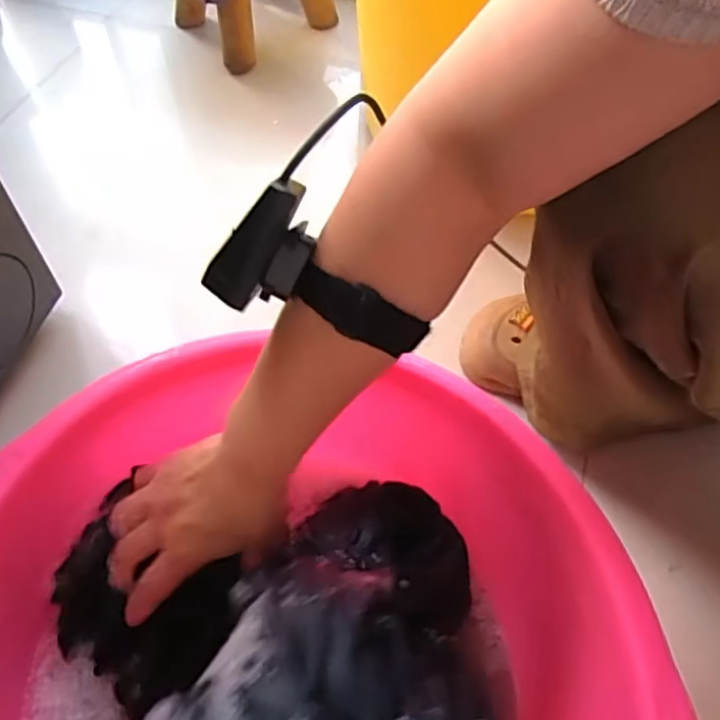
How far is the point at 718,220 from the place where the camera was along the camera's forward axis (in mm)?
249

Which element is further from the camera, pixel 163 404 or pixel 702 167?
pixel 163 404

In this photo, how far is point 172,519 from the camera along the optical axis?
1.272 feet

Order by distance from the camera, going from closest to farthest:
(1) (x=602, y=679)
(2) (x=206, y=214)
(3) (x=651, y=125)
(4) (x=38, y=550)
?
(3) (x=651, y=125) → (1) (x=602, y=679) → (4) (x=38, y=550) → (2) (x=206, y=214)

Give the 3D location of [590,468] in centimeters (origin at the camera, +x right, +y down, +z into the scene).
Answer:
(19.2, 8.8, 57.9)

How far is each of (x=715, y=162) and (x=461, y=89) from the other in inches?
3.74

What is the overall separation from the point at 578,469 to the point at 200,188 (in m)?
0.684

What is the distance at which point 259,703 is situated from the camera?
257mm

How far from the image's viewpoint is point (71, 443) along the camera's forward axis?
40.0cm

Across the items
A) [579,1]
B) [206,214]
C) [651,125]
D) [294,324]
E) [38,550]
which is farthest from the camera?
[206,214]

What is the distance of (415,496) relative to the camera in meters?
0.506

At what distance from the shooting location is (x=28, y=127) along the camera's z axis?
1.179 m

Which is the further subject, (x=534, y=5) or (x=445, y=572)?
(x=445, y=572)

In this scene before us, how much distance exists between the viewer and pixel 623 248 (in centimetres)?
27.4

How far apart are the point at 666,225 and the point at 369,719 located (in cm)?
22.6

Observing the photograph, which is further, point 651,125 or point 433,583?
point 433,583

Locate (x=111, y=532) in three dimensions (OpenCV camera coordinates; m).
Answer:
(-0.168, 0.114, 0.426)

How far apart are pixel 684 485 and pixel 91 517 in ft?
1.556

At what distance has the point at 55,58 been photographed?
1007 millimetres

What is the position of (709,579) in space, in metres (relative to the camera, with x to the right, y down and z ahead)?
(0.263, 0.164, 0.541)

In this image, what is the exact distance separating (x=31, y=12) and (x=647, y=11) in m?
1.124

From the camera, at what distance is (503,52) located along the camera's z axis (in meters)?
0.234

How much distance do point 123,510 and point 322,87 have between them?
0.706m
